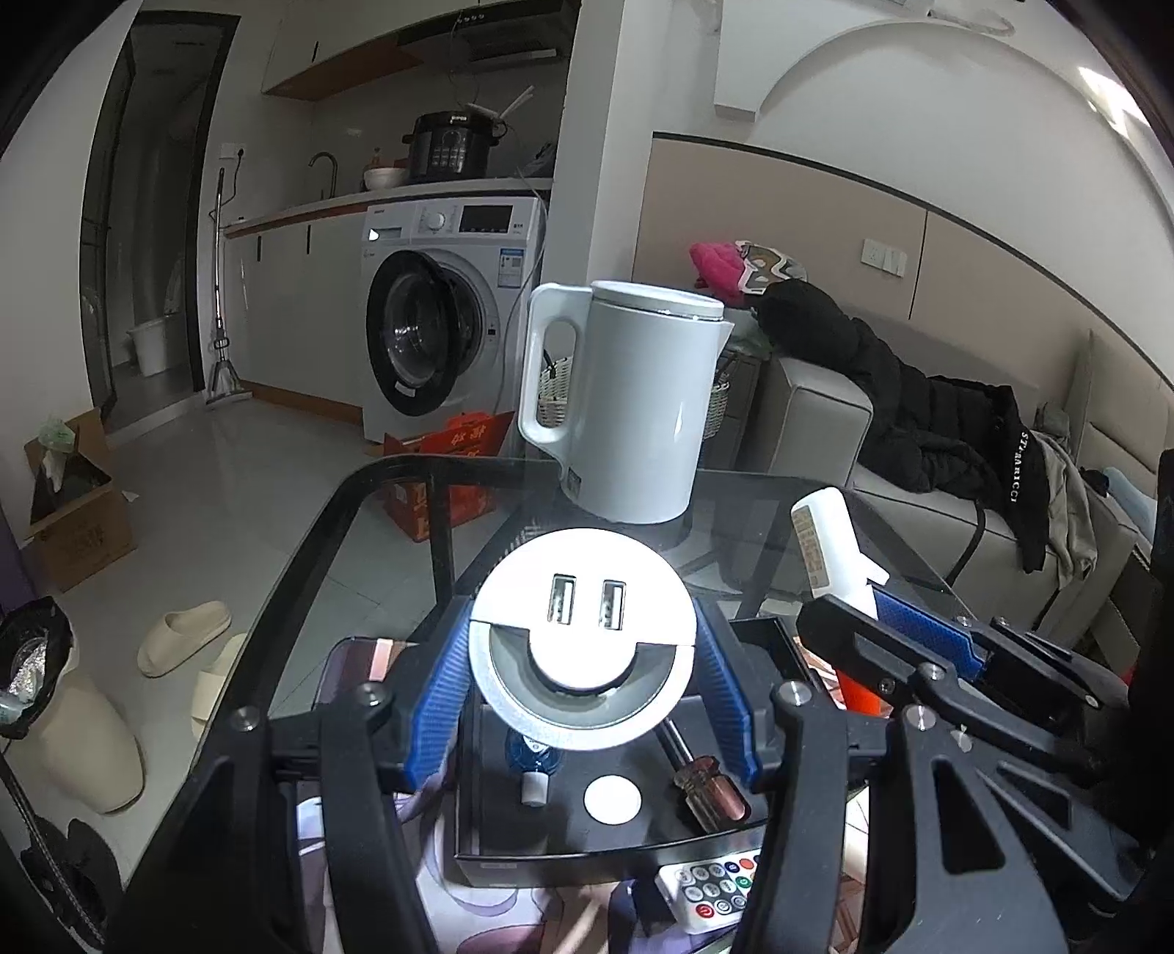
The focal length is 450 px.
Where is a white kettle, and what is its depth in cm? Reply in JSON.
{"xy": [632, 404], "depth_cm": 39.9}
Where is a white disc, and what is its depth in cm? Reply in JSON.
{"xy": [613, 798], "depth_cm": 19.4}
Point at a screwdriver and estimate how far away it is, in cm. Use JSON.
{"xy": [705, 778], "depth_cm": 18.7}
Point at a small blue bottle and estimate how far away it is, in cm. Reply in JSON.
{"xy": [533, 760], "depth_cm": 20.0}
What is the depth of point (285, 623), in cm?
27.5
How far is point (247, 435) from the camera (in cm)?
142.1
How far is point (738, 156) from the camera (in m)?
1.183
